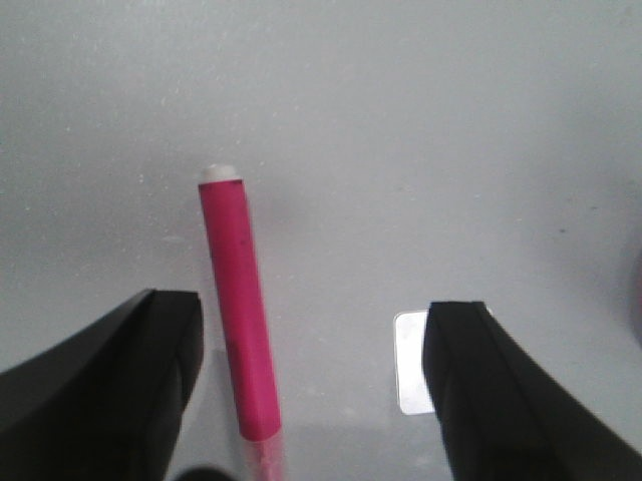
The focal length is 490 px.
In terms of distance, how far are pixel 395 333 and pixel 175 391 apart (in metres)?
0.12

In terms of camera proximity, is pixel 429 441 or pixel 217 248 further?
pixel 429 441

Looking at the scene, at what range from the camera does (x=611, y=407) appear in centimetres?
20.6

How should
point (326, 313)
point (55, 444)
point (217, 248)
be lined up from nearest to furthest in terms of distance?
point (55, 444) → point (217, 248) → point (326, 313)

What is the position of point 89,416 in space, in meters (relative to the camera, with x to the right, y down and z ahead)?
(-0.033, 0.028, 0.071)

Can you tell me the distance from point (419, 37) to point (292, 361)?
0.13 metres

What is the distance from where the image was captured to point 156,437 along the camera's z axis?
0.247ft

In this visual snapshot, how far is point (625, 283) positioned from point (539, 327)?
42 millimetres

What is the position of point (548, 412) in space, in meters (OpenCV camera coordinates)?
(0.035, 0.030, 0.076)

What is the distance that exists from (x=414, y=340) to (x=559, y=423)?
12.0 cm

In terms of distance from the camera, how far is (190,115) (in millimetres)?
177

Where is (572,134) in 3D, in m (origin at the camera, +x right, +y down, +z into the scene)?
(0.100, -0.033, 0.199)

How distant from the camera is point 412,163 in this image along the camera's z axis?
7.46 inches

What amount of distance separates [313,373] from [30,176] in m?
0.12

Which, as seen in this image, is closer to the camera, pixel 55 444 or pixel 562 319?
pixel 55 444

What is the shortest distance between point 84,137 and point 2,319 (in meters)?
0.07

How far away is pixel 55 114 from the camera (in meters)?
0.17

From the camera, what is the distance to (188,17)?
0.18m

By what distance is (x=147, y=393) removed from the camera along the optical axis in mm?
76

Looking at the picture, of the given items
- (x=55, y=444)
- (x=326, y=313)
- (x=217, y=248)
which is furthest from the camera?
(x=326, y=313)

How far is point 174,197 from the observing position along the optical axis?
0.581 ft

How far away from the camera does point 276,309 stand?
184 mm
